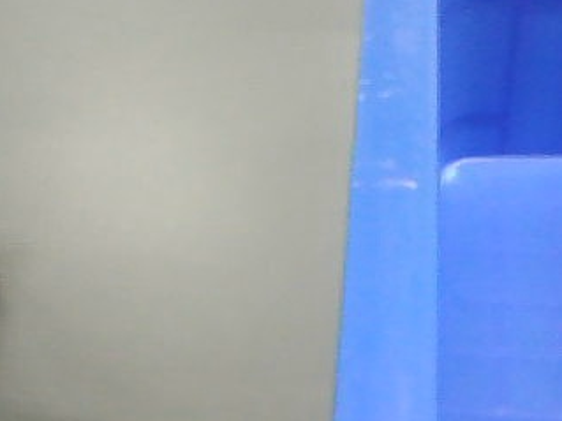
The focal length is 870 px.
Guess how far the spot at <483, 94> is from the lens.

0.353 meters.

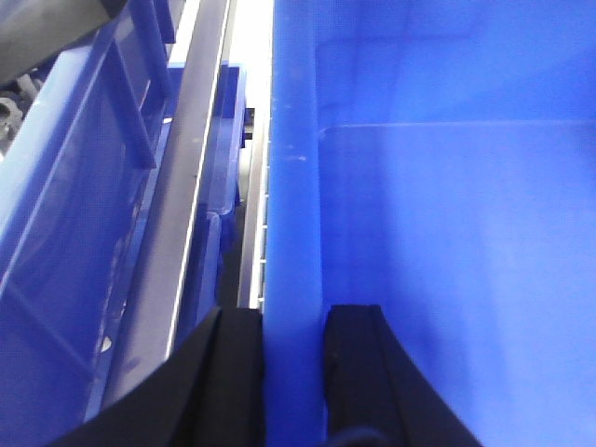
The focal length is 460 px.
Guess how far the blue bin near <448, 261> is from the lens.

0.287 meters.

